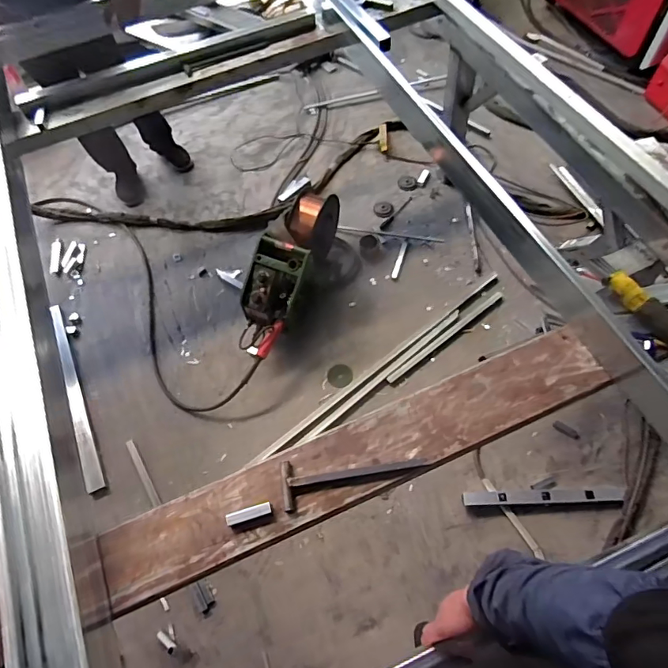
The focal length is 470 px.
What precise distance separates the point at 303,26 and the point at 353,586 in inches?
73.09

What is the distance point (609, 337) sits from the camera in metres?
0.878

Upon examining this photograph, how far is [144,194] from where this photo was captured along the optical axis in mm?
2198

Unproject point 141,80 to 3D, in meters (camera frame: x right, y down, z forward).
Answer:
(-0.594, -0.778, 1.544)

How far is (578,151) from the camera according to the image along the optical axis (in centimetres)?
136.5

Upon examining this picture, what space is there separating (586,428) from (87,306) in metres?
1.914

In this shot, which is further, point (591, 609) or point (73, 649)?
point (73, 649)

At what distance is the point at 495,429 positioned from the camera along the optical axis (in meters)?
0.884

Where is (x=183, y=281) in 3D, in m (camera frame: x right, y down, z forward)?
(-0.621, -0.210, 1.973)

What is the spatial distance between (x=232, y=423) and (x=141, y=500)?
1.237ft

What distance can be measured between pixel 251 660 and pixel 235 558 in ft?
2.270

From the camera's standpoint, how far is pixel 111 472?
156.1cm

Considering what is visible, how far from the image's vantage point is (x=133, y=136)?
228.4 cm

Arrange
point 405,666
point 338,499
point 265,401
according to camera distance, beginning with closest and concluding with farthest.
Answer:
1. point 405,666
2. point 338,499
3. point 265,401

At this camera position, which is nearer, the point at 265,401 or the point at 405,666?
the point at 405,666

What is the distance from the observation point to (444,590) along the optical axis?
1.298 metres

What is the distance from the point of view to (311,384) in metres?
1.649

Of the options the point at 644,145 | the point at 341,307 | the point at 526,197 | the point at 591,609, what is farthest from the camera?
the point at 526,197

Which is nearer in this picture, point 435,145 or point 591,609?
point 591,609

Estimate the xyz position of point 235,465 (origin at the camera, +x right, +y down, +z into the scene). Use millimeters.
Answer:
(-329, 443, 1540)

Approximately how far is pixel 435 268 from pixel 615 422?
2.762 feet

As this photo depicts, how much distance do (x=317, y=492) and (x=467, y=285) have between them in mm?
1175

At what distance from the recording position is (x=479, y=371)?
3.120 ft
